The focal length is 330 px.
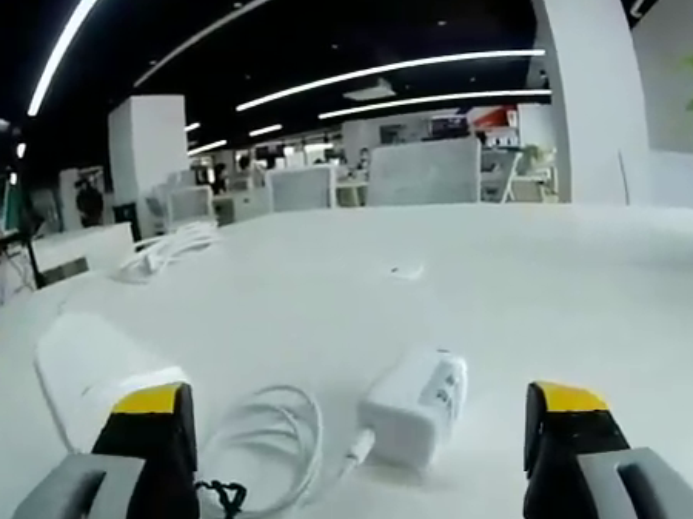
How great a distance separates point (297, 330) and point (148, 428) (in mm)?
199

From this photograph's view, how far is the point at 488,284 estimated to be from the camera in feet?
1.021

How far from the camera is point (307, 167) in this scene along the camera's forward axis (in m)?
2.003

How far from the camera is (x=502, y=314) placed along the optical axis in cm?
24.4

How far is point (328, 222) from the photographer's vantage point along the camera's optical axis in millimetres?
839

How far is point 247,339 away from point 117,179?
525.1 cm

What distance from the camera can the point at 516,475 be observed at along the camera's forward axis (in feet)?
0.337

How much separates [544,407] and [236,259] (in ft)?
1.761

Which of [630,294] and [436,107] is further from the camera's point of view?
[436,107]

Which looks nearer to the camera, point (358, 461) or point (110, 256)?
point (358, 461)

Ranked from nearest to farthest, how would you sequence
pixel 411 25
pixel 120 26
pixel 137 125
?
pixel 120 26
pixel 411 25
pixel 137 125

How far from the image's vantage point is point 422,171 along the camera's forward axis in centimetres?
113.8

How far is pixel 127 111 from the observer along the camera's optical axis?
368.6cm

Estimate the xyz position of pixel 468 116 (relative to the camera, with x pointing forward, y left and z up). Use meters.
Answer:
(4.287, -1.813, 2.133)

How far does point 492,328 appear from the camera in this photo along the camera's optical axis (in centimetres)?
22.6

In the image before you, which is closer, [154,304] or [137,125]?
[154,304]

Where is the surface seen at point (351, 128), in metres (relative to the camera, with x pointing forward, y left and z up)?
(4.922, -0.074, 2.089)

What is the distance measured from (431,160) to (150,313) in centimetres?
103.1

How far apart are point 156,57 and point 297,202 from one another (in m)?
3.153

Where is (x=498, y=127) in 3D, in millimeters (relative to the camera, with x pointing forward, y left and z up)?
(4127, -2210, 1935)

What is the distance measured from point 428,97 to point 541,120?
1.733 meters

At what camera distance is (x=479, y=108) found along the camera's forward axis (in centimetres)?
418.0

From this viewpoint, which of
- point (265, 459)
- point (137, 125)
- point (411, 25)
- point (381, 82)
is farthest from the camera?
point (381, 82)
